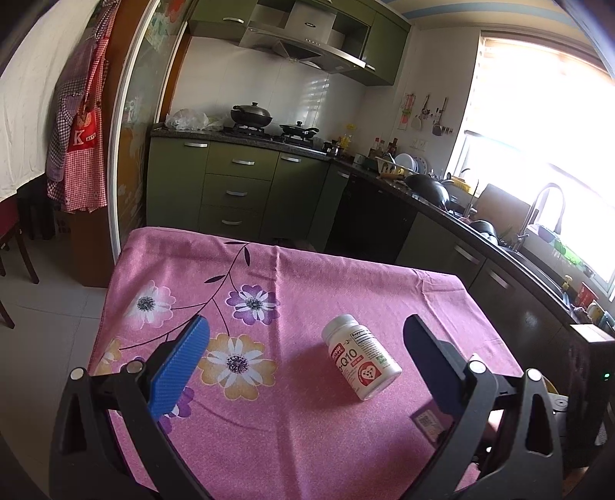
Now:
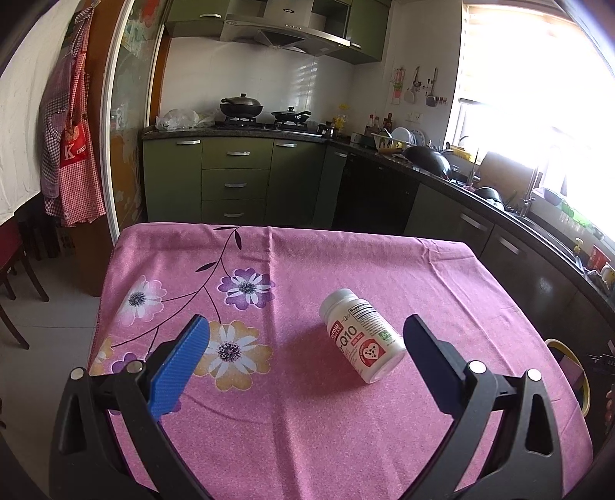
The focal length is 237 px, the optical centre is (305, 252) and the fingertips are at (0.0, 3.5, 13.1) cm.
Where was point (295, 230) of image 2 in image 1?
[300, 252]
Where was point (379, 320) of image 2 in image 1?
[377, 345]
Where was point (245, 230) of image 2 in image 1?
[254, 247]
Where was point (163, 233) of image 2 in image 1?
[173, 240]
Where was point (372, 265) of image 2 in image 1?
[369, 291]
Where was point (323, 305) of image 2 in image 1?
[326, 328]
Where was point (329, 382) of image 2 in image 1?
[327, 397]
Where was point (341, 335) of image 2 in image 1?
[342, 356]
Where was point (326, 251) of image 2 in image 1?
[328, 275]
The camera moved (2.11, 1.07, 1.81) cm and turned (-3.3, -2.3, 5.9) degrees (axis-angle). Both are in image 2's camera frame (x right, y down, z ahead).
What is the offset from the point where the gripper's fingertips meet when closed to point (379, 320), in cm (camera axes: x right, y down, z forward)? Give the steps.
In image 1: (377, 345)
Lens distortion: too large to triangulate
Estimated depth ≈ 18.1 cm
Right of the camera ≈ 6.1 cm
Down from the camera ≈ 5.5 cm
From the fingertips = (right, down, depth) - fingertips = (6.1, 5.5, 18.1) - (0.0, 3.5, 13.1) = (6.1, 2.0, 5.0) cm
Would closing now pinch that exact spot? no
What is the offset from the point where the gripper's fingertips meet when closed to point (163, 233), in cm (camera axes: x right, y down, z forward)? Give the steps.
In image 1: (173, 240)
Lens distortion: too large to triangulate
Estimated depth ≈ 27.8 cm
Right of the camera ≈ -19.2 cm
Down from the camera ≈ -2.6 cm
From the fingertips = (right, down, depth) - fingertips = (-19.2, -2.6, 27.8) - (0.0, 3.5, 13.1) = (-19.2, -6.1, 14.7) cm
Would closing now pinch that exact spot? no
